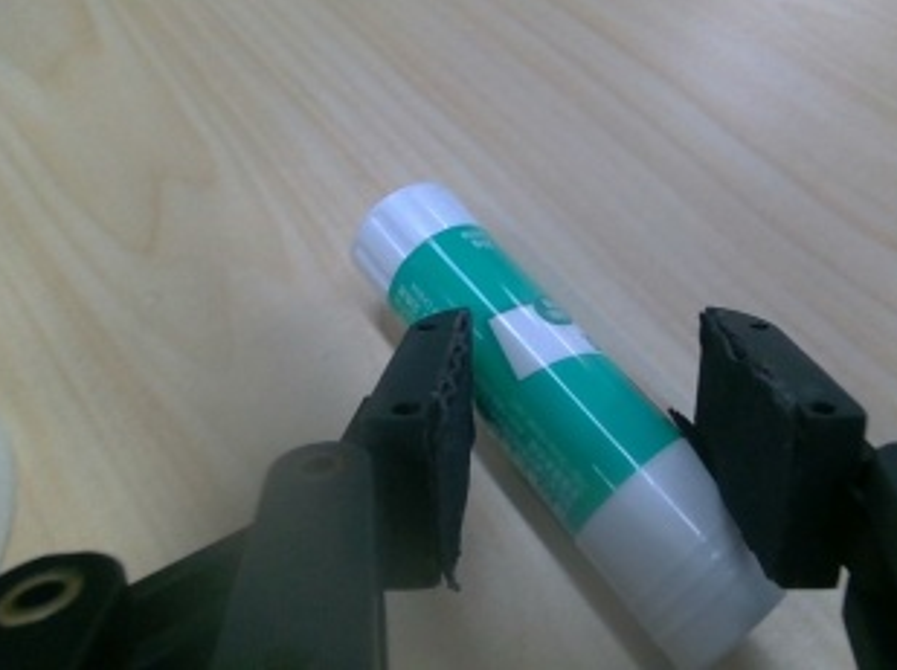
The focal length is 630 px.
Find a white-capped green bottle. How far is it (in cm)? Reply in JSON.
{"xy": [616, 474], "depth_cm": 10.0}
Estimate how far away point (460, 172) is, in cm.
16.0
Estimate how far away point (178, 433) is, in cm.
12.8
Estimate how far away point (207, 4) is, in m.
0.199
